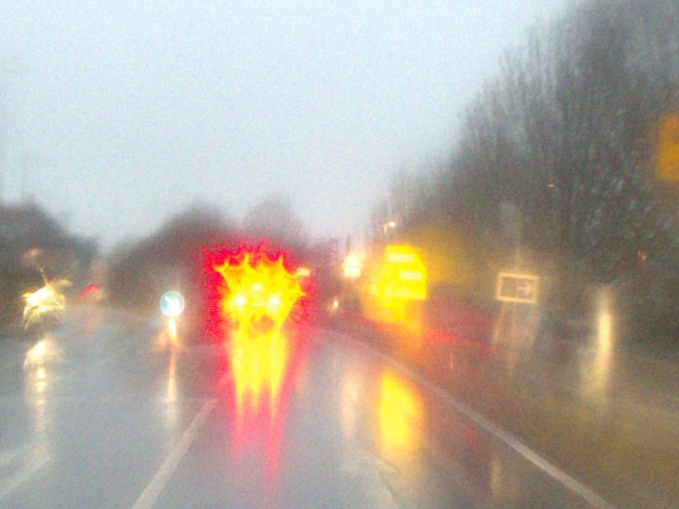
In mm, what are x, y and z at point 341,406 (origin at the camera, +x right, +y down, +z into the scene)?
(80, 5801, 53378)

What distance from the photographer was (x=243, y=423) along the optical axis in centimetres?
3315

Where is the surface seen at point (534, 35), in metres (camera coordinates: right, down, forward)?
(4.62, -4.95, 31.80)

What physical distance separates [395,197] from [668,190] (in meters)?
32.4

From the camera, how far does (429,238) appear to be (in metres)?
46.6

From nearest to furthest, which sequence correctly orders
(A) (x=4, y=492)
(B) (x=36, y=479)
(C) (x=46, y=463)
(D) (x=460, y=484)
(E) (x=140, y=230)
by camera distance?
(A) (x=4, y=492) < (B) (x=36, y=479) < (C) (x=46, y=463) < (E) (x=140, y=230) < (D) (x=460, y=484)

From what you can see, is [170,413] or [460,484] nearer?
[170,413]

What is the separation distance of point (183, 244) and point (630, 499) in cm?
2452

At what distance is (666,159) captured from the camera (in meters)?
12.1

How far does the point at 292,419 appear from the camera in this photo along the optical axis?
63750 mm

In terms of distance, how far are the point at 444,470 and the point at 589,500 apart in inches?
1412

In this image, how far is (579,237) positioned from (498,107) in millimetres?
12283

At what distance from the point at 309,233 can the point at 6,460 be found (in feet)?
137

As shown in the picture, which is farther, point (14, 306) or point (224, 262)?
point (14, 306)

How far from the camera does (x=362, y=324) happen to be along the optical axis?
53.5 metres

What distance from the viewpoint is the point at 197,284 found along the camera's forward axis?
33358mm

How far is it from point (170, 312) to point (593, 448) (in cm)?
2163

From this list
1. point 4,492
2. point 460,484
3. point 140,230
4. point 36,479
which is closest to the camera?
point 4,492

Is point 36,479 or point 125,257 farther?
point 125,257

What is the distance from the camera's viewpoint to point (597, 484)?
10692 millimetres

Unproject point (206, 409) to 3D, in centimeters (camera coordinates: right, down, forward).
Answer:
(-330, 366, 3319)

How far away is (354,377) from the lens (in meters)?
53.5

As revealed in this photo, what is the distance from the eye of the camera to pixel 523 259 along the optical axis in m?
24.5
